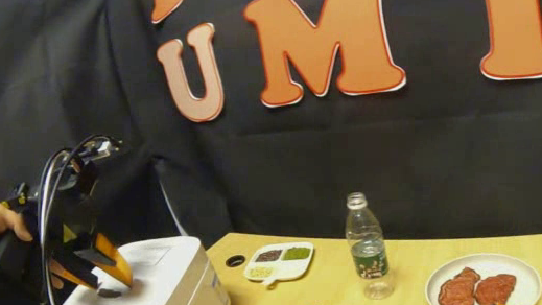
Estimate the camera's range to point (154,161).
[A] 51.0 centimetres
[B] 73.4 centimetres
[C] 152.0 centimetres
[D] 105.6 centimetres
D
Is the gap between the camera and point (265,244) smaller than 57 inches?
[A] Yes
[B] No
A
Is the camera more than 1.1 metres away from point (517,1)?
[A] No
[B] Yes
A
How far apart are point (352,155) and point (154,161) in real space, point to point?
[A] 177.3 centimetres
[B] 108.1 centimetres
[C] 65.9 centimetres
C
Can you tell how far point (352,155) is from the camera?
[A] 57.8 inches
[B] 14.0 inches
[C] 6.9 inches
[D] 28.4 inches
D
